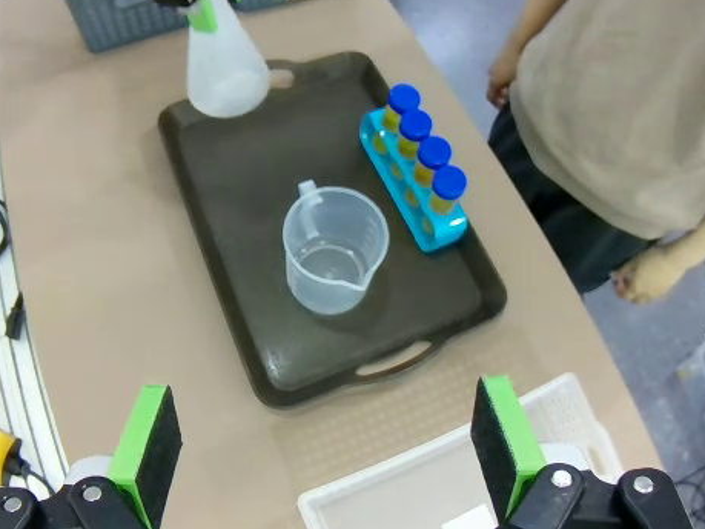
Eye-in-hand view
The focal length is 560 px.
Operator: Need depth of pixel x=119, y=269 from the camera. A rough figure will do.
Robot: About 23 inches.
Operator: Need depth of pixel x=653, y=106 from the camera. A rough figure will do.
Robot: About 22 inches.
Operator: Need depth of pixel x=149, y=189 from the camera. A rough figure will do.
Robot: About 25 inches.
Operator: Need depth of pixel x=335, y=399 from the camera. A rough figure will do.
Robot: About 22 inches.
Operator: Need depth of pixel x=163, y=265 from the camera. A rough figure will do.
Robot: About 23 inches.
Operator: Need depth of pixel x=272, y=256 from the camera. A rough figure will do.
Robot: About 24 inches.
